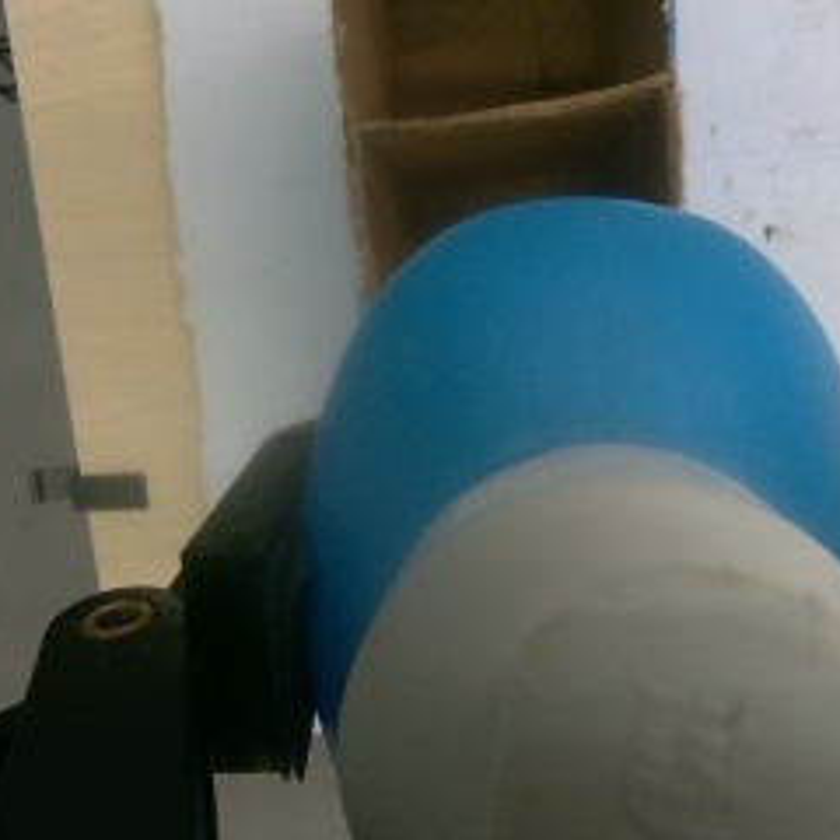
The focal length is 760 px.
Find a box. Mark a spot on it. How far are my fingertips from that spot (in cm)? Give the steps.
Where the fingertips would meet: pixel (537, 470), depth ≈ 11.4 cm
Box: pixel (495, 78), depth ≈ 37.7 cm
Ahead = object depth − fingertip depth = 37.7 − 11.4 = 26.3 cm
Right of the fingertips ≈ 0.1 cm
Down from the fingertips ≈ -17.8 cm
Distance = √(ahead² + right² + down²) = √(26.3² + 0.1² + (-17.8)²) = 31.8 cm
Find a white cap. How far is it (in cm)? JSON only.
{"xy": [582, 705], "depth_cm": 5.2}
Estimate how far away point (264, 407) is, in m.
0.420
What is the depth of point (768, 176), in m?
0.380
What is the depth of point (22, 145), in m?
1.063
